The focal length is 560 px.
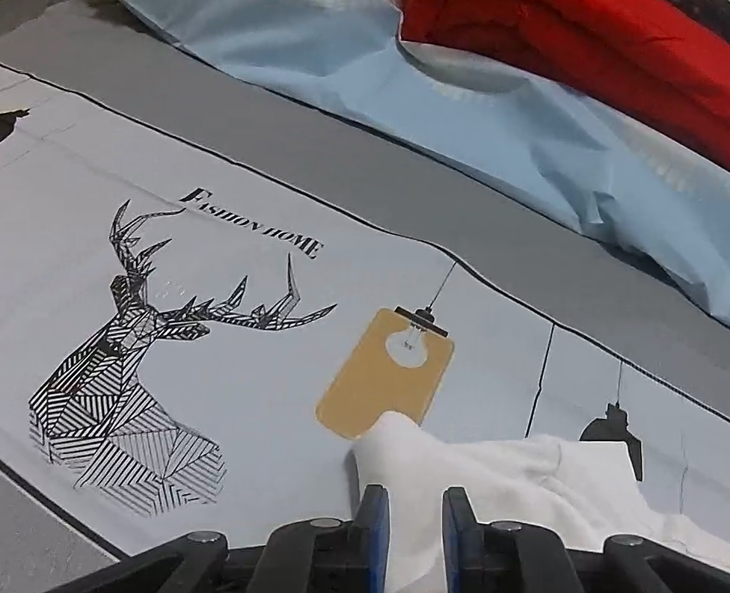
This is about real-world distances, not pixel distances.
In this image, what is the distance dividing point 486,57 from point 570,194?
205 mm

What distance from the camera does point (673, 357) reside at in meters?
0.475

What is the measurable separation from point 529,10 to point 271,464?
0.562m

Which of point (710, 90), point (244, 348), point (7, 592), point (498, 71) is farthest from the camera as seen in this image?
point (498, 71)

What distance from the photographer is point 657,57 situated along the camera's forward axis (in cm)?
52.9

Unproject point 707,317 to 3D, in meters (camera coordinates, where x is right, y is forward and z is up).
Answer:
(0.387, 0.544, -0.014)

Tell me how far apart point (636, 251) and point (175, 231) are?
47.9cm

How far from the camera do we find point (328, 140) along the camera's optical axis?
1.889 feet

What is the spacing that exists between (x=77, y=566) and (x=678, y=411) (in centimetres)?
46.4

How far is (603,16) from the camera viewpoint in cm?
52.9

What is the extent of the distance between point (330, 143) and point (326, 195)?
10.0 cm

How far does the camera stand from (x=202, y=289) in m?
0.378

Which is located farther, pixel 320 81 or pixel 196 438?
pixel 320 81

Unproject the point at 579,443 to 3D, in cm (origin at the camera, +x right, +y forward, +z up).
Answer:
(14.3, 34.3, -9.7)

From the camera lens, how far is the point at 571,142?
591 millimetres

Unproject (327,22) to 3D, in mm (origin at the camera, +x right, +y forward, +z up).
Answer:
(-52, 628, 341)

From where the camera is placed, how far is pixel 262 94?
61.9 centimetres

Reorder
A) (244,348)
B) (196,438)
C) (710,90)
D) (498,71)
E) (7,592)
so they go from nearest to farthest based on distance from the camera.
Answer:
(7,592), (196,438), (244,348), (710,90), (498,71)

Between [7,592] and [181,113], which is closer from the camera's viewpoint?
[7,592]

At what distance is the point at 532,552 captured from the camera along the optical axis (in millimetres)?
88

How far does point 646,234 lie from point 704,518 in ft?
1.065

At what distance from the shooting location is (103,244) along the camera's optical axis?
0.386 meters
